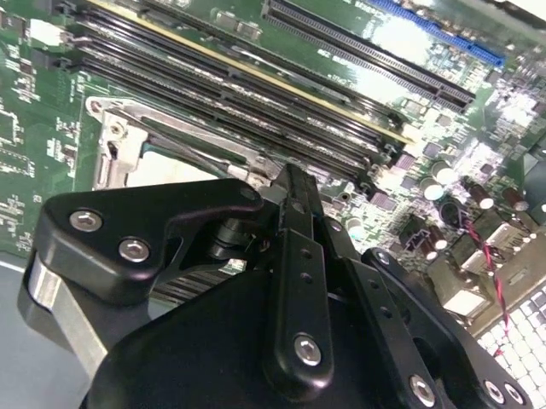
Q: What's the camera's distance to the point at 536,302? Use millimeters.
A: approximately 147 mm
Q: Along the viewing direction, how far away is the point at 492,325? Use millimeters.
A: approximately 163 mm
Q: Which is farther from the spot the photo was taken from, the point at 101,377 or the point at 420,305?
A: the point at 420,305
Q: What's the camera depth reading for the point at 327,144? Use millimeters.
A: approximately 156 mm
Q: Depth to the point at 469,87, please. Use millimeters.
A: approximately 142 mm
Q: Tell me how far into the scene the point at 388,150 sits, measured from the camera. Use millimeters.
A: approximately 145 mm
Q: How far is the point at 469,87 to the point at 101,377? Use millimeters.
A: approximately 162 mm
